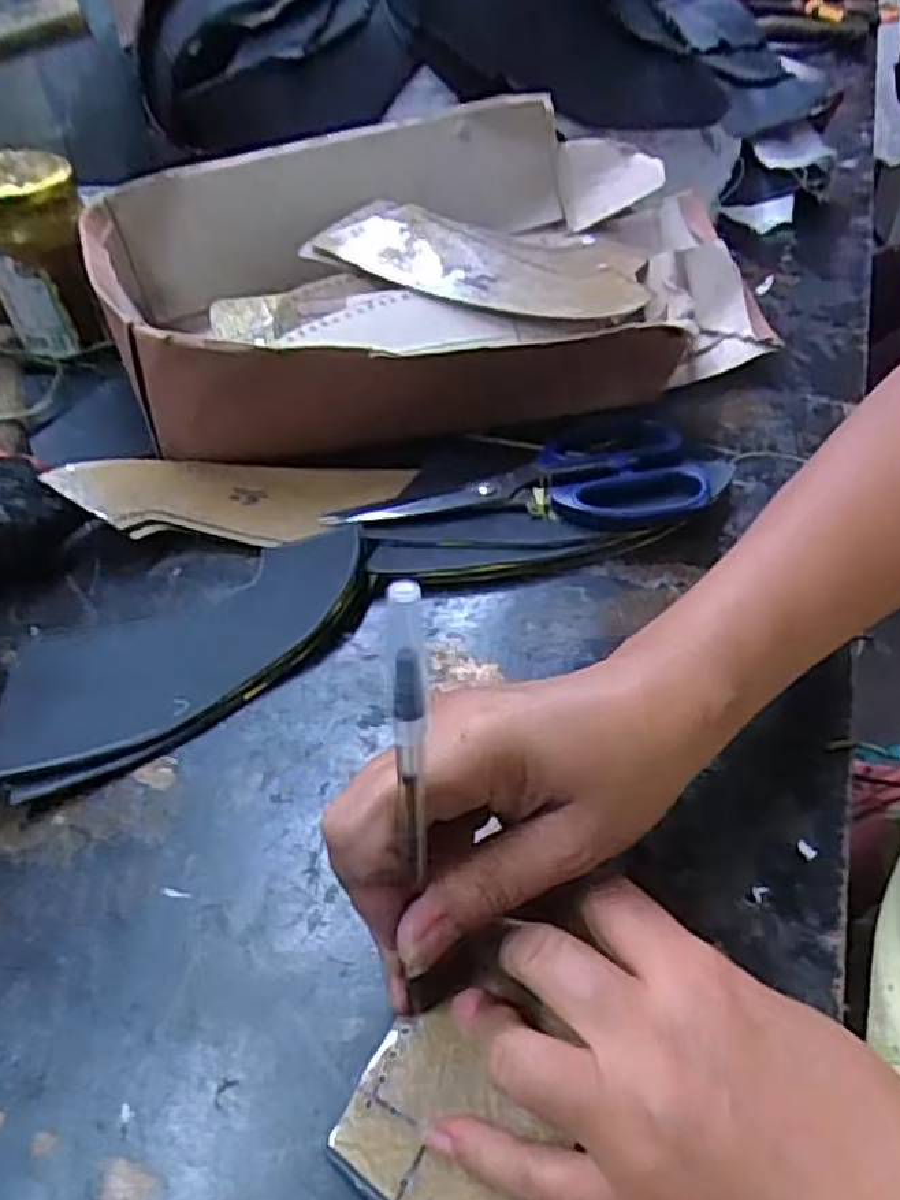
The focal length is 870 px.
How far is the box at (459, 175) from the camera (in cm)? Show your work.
Opposite edges: (117, 350), (708, 222)
Actual size ≈ 35.3 cm
Size in the image = √((708 − 117)² + (350 − 222)²) = 605 px
Depth = focal length × actual size / size in the image = 870 × 35.3 / 605 = 50.8 cm
